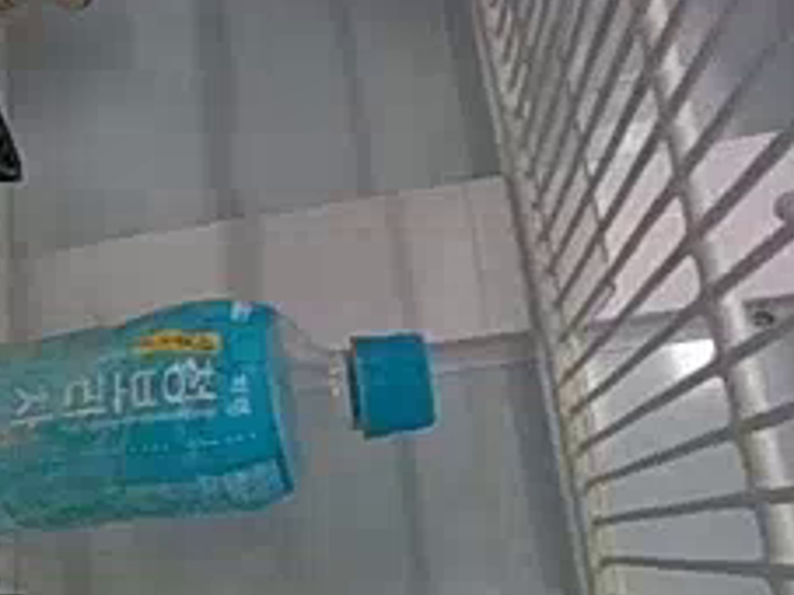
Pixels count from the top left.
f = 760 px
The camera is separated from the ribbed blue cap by 22.6 cm.
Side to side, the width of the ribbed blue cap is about 2.3 cm.
